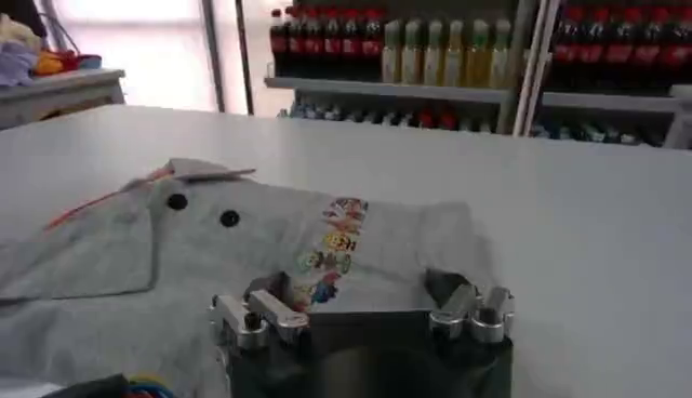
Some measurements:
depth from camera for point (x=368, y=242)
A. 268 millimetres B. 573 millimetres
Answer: A.
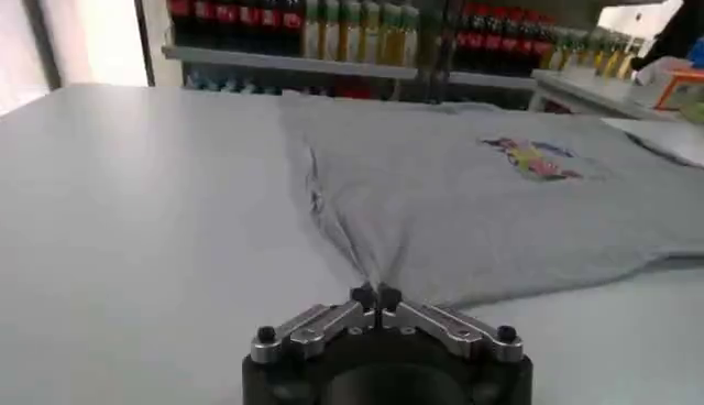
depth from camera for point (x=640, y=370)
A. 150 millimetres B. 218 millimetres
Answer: B.
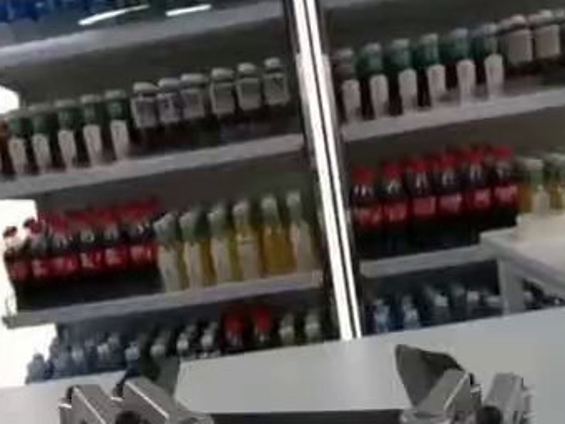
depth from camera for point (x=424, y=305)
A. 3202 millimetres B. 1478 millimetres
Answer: B.
